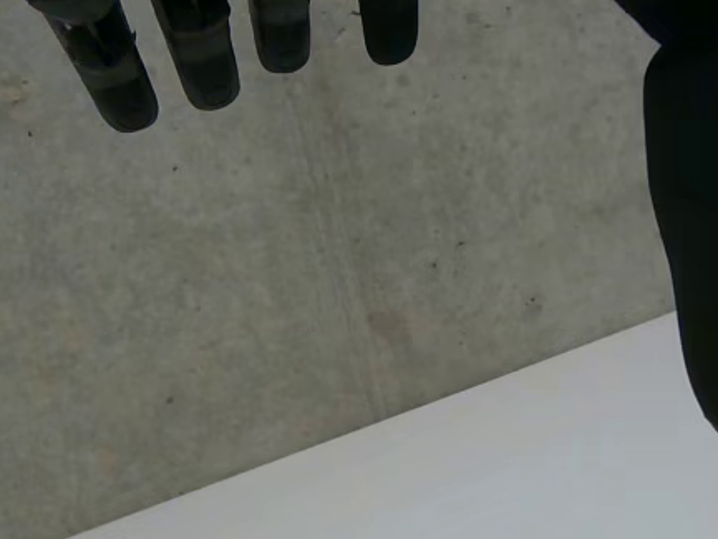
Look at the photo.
The point at x=534, y=433 from the point at x=252, y=315, distance in cm?
about 31.0 cm

What distance is the point at x=541, y=87 from the camera at in cm?
about 74.0 cm

Compute the depth of the point at x=496, y=470 in camera coordinates. [cm]
about 58.1 cm

